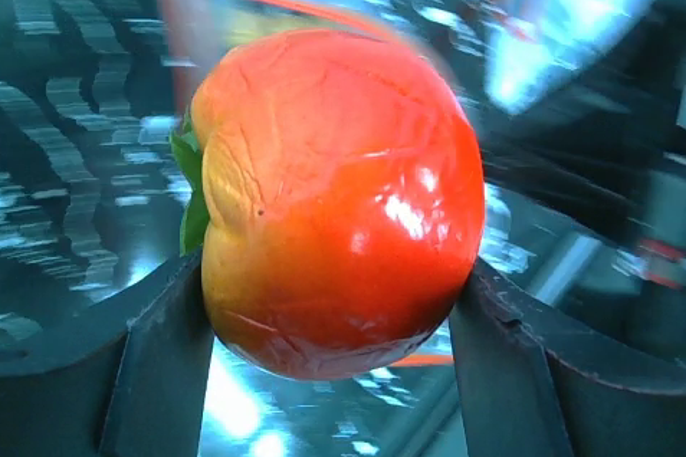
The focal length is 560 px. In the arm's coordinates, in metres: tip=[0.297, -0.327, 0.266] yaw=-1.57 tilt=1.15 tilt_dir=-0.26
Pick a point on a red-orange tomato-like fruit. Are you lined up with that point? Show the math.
Red-orange tomato-like fruit: at (334, 204)
Spot straight below the gripper: (335, 260)
Offset right in the picture: about -0.025 m
Offset up in the picture: about 0.006 m
Picture right, in the arm's axes = (cos(yaw), sin(yaw)) = (cos(-1.57), sin(-1.57)) = (0.001, -1.000)
Picture up, in the arm's axes = (-sin(yaw), cos(yaw)) = (1.000, 0.001)
Move = offset right * picture right + offset up * picture up = -0.025 * (0.001, -1.000) + 0.006 * (1.000, 0.001) = (0.006, 0.025) m
Target = tip + move = (0.297, -0.327) + (0.006, 0.025) = (0.303, -0.302) m
Distance to move = sqrt(0.006^2 + 0.025^2) = 0.026 m
Lined up (within 0.02 m)? 0.026 >= 0.02, so no
